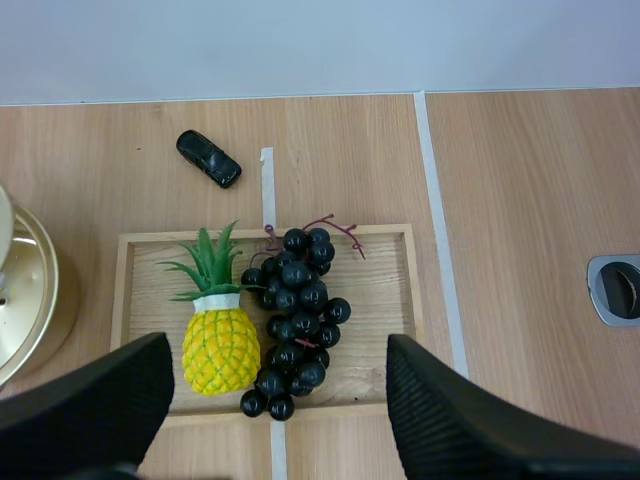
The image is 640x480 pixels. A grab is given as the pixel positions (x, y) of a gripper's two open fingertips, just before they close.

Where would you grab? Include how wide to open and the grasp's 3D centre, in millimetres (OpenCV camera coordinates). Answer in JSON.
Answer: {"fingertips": [[193, 180], [227, 144]], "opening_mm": 49, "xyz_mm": [-110, -80, 380]}

